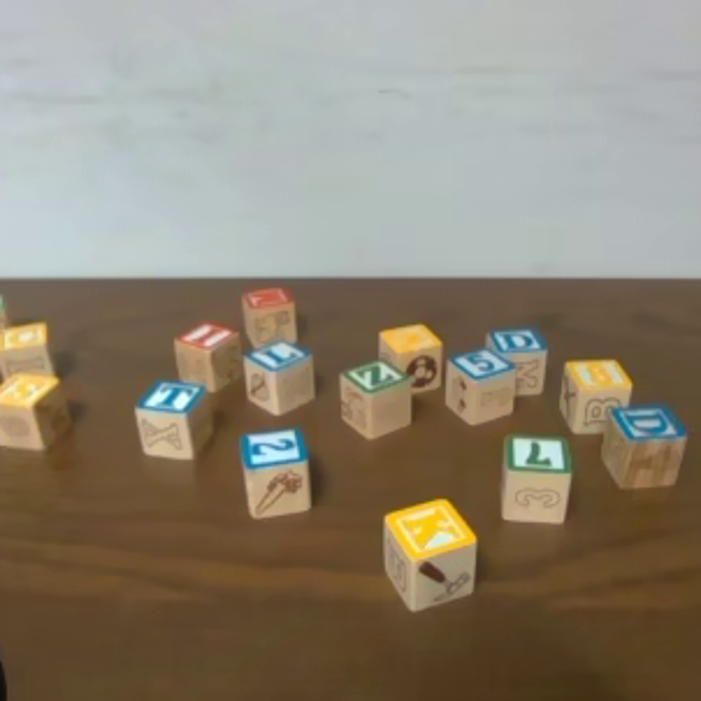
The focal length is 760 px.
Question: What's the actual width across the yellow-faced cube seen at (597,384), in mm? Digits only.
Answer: 38

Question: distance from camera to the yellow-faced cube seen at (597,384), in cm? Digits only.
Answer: 41.3

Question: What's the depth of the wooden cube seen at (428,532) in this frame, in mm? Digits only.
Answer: 310

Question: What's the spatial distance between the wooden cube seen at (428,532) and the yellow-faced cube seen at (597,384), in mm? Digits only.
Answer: 158

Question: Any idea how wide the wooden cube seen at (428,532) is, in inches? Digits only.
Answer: 1.6

